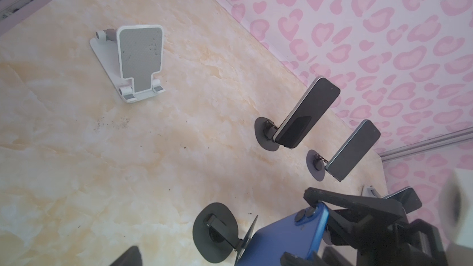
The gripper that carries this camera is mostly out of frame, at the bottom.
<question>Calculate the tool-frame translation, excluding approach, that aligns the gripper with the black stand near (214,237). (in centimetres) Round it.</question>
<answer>left by 2, down by 17</answer>
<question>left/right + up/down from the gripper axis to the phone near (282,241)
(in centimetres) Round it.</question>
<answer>right by 6, down by 8</answer>
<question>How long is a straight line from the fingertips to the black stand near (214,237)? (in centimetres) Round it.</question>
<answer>24</answer>
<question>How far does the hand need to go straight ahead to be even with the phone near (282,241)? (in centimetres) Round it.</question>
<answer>8</answer>
